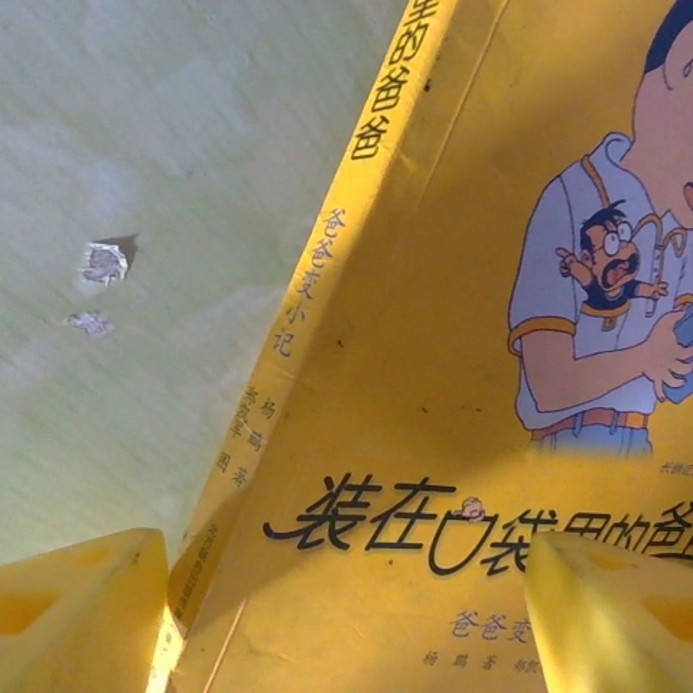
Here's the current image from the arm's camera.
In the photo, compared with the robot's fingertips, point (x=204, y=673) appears lower.
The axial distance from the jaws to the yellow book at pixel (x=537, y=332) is 2.3 centimetres.
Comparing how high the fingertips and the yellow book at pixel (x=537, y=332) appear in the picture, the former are lower.
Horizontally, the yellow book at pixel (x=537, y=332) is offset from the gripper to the right.
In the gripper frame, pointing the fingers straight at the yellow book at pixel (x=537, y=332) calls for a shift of 3.4 centimetres right and 2.4 centimetres up.
